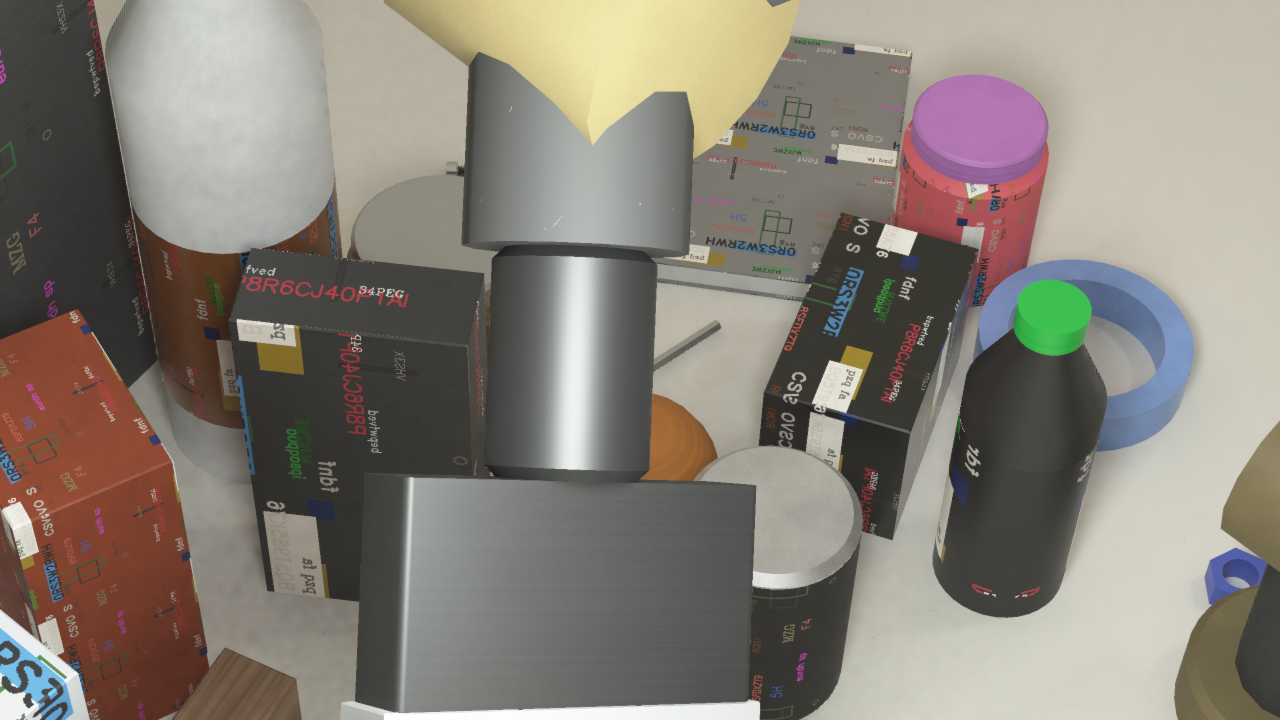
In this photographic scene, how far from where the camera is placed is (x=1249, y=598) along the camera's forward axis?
1102 mm

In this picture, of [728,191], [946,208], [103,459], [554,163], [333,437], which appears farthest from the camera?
[728,191]

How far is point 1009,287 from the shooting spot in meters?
1.237

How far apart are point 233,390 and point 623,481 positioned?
53.1cm

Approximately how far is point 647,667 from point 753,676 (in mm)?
431

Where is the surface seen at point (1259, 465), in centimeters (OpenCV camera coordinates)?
(24.2, 4.1, 98.4)

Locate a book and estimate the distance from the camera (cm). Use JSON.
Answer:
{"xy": [795, 170], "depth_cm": 130.1}

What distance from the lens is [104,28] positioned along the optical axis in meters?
1.381

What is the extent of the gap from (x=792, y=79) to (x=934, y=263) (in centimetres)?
21.2

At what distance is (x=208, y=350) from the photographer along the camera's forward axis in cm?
110.7

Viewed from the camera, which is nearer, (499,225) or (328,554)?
(499,225)

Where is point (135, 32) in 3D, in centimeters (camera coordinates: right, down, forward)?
(-20.0, -13.0, 100.0)

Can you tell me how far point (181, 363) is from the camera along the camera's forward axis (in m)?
1.124

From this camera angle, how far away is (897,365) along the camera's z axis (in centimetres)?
112.9

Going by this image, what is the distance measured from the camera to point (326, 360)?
3.308ft

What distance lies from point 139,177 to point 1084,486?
16.60 inches

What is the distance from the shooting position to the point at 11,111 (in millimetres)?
1036

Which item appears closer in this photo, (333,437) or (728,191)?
(333,437)
